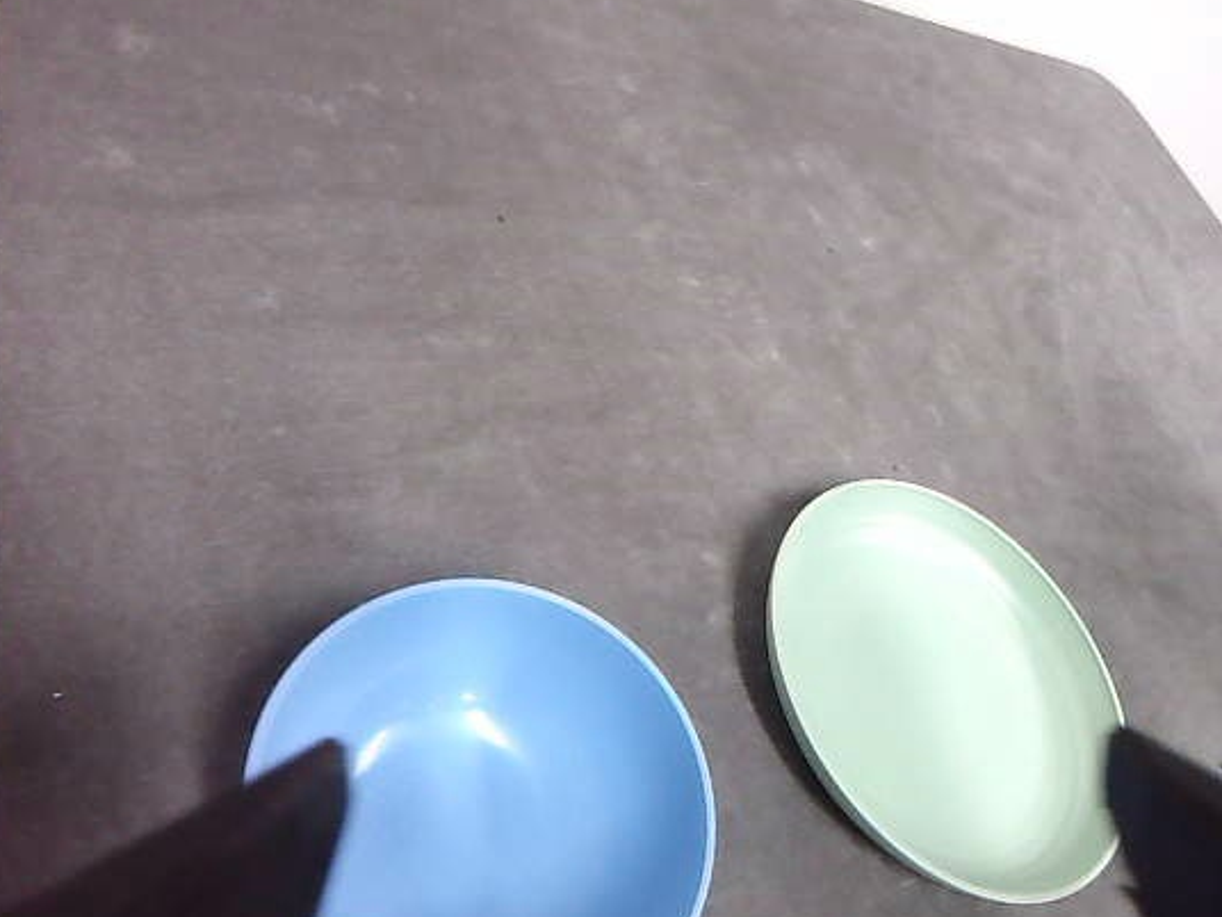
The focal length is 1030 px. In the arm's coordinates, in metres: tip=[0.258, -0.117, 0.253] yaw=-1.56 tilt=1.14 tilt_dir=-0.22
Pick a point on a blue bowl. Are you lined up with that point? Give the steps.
Blue bowl: at (518, 888)
Where the gripper would land if it went straight down: below the image
Offset right in the image ≈ 0.036 m
Offset up in the image ≈ 0.071 m
Image right, in the arm's axes = (cos(yaw), sin(yaw)) = (cos(-1.56), sin(-1.56)) = (0.011, -1.000)
Image up, in the arm's axes = (-sin(yaw), cos(yaw)) = (1.000, 0.011)
Move = offset right * image right + offset up * image up = 0.036 * (0.011, -1.000) + 0.071 * (1.000, 0.011) = (0.071, -0.035) m
Target = tip + move = (0.258, -0.117) + (0.071, -0.035) = (0.329, -0.152) m
Distance to move = sqrt(0.071^2 + (-0.035)^2) = 0.079 m
Lined up (within 0.02 m)? 0.079 >= 0.02, so no
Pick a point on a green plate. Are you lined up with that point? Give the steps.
Green plate: at (949, 699)
Where the gripper would land if it went straight down: below the image
Offset right in the image ≈ 0.226 m
Offset up in the image ≈ 0.194 m
Image right, in the arm's axes = (cos(yaw), sin(yaw)) = (cos(-1.56), sin(-1.56)) = (0.011, -1.000)
Image up, in the arm's axes = (-sin(yaw), cos(yaw)) = (1.000, 0.011)
Move = offset right * image right + offset up * image up = 0.226 * (0.011, -1.000) + 0.194 * (1.000, 0.011) = (0.196, -0.224) m
Target = tip + move = (0.258, -0.117) + (0.196, -0.224) = (0.454, -0.341) m
Distance to move = sqrt(0.196^2 + (-0.224)^2) = 0.298 m
Lined up (within 0.02 m)? 0.298 >= 0.02, so no
